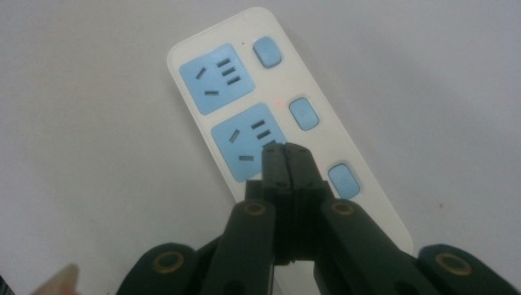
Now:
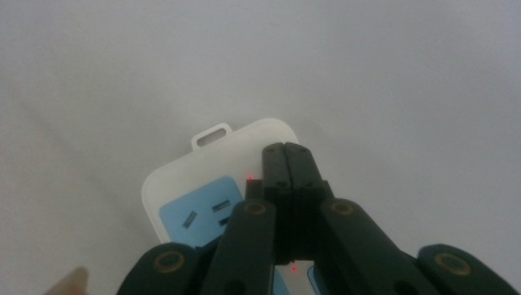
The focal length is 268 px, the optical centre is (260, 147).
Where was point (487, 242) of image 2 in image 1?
[441, 111]
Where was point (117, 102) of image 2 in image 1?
[148, 25]
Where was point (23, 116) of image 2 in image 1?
[81, 38]
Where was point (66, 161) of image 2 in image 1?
[110, 67]
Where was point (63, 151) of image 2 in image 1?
[107, 60]
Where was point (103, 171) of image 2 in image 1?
[136, 72]
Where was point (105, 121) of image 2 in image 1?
[139, 38]
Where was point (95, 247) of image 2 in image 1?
[127, 128]
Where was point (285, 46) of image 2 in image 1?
out of view
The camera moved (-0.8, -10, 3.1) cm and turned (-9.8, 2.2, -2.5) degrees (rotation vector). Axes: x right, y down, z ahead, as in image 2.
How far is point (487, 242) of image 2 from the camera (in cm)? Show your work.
Same point in image 1: (441, 111)
Lens distortion: small
Corrected for the turn = (441, 111) rotated by (9.8, -2.2, 2.5) degrees = (435, 72)
Shift in y = 72 - 242 = -170 px
Pixels from centre = 72 - 147 = -75 px
Depth = (focal length × move down - pixels from centre × move ahead) / shift = (268 × (-10) - (-75) × 3.1) / (-170) = (-2680 - (-232.5)) / (-170) = -2447.5 / (-170) = 14.4 cm
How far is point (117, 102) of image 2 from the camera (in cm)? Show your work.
Same point in image 1: (148, 25)
Lens distortion: small
Corrected for the turn = (148, 25) rotated by (9.8, -2.2, 2.5) degrees = (130, -44)
Shift in y = -44 - 102 = -146 px
Pixels from centre = -44 - 147 = -191 px
Depth = (focal length × move down - pixels from centre × move ahead) / shift = (268 × (-10) - (-191) × 3.1) / (-146) = (-2680 - (-592.1)) / (-146) = -2087.9 / (-146) = 14.3 cm
